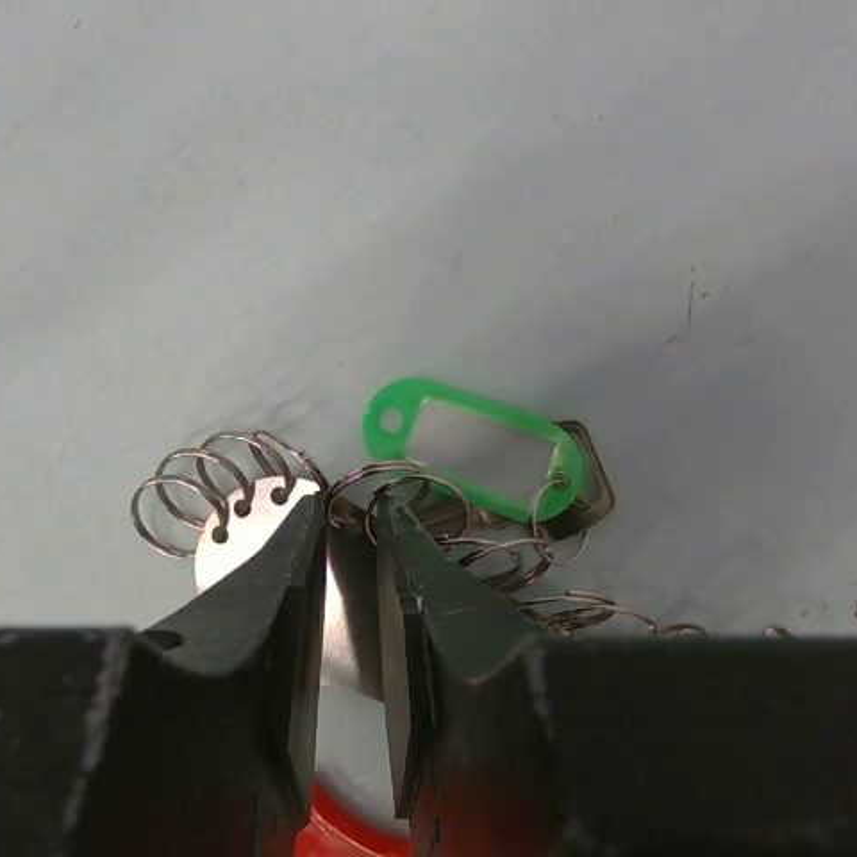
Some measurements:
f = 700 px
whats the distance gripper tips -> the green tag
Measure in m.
About 0.032 m.

